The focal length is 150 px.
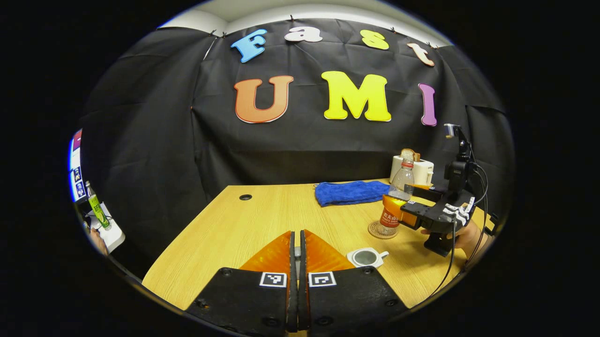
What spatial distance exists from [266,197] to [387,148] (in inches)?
24.44

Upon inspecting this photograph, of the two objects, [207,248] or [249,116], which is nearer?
[207,248]

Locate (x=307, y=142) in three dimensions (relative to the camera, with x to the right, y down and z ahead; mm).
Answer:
(44, -152, 666)

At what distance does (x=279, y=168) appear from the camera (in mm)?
711

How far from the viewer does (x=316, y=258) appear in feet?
0.308

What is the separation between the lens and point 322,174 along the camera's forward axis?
708 mm

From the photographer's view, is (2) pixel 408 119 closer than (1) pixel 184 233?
No

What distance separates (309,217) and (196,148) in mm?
692

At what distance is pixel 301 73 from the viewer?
60.1 centimetres

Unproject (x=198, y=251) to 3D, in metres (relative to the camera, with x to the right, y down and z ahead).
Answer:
(-0.237, 0.216, 0.250)

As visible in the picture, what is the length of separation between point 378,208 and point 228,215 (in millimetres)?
513

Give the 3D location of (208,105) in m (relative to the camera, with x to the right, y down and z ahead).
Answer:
(-0.476, -0.402, 0.617)

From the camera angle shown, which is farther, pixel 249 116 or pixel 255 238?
pixel 249 116

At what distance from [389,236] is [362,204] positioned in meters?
0.208

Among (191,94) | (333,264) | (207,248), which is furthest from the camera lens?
(191,94)

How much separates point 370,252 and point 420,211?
12.1 centimetres

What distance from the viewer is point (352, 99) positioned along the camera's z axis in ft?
1.966

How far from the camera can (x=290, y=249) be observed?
10.9 cm

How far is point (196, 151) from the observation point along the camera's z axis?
26.30 inches

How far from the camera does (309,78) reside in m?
0.602

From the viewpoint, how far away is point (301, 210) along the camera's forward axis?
48.0 cm

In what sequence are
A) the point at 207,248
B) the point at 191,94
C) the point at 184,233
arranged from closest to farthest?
1. the point at 207,248
2. the point at 184,233
3. the point at 191,94

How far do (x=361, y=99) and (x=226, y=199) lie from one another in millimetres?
790
